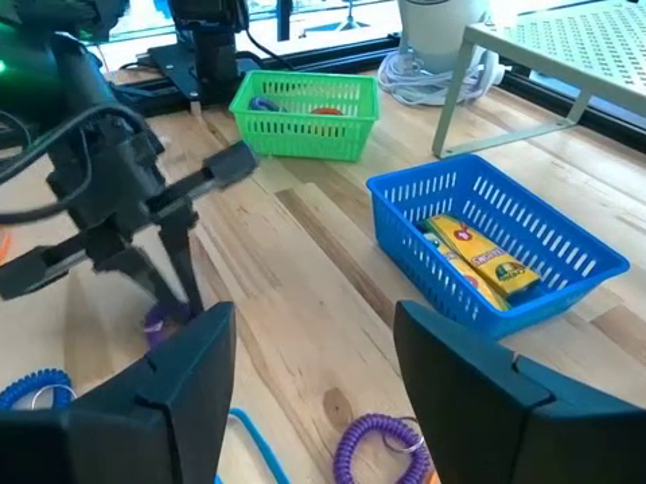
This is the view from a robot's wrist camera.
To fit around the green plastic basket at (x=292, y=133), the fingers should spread fifteen centimetres.
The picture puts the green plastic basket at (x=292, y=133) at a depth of forty-six centimetres.
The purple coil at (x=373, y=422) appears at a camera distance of twenty-five centimetres.
